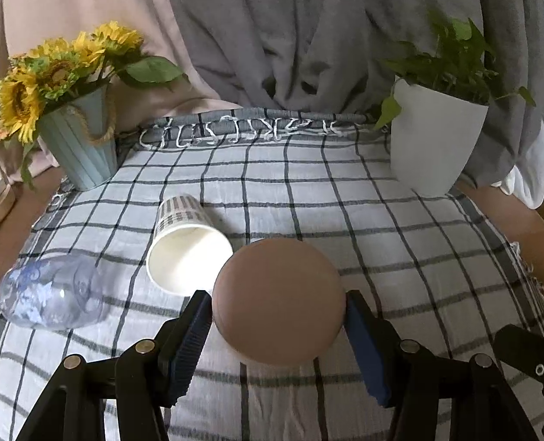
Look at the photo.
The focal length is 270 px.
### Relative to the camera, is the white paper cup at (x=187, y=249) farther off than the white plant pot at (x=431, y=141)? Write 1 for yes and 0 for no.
0

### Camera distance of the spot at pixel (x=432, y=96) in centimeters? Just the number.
24.3

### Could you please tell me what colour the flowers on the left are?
The flowers on the left are yellow.

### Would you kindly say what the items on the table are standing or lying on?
They are on a checked cloth that covers the table.

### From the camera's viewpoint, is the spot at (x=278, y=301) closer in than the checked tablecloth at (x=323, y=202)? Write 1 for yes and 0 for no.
1

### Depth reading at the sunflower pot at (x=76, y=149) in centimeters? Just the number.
32.0

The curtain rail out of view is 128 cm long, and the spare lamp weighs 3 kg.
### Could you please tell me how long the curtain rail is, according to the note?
According to the note, the curtain rail is 128 cm long.

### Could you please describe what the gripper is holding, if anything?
The gripper is holding a round, pinkish-brown object between its black fingers.

